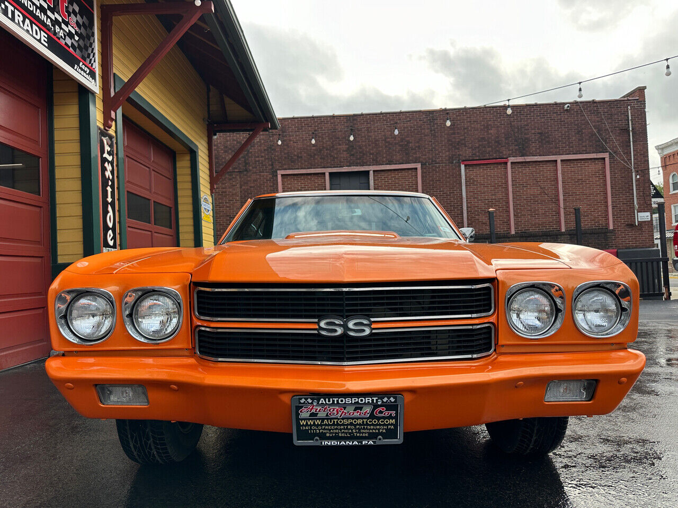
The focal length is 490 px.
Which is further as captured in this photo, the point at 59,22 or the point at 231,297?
the point at 59,22

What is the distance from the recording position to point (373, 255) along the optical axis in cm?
198

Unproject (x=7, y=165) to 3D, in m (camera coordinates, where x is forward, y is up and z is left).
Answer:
(4.69, 0.85, 3.21)

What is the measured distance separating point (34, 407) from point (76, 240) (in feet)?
7.67

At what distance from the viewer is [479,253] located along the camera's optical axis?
7.19ft

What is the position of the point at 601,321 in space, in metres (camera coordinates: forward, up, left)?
(1.92, -0.27, -1.04)

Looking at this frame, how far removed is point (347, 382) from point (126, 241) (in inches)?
212

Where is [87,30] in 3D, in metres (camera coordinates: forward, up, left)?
(5.40, 2.48, 2.80)

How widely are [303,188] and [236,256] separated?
14737mm

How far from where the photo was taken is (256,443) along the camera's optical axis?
2.74 meters

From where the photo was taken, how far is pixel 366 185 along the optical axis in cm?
1647

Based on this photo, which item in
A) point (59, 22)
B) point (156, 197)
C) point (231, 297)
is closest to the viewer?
point (231, 297)

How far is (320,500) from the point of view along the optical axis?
6.72ft

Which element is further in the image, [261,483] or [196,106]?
[196,106]

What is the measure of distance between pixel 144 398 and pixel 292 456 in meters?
0.96

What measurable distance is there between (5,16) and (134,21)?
10.1ft

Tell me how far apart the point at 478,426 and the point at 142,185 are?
6525mm

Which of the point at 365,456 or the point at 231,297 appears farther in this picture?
the point at 365,456

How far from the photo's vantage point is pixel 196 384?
70.4 inches

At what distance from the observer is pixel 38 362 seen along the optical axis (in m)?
4.97

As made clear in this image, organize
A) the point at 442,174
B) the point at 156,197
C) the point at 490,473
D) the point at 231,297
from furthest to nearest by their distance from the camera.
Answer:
the point at 442,174
the point at 156,197
the point at 490,473
the point at 231,297

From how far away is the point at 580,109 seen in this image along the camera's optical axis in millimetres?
16281

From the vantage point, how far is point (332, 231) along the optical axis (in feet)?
9.90
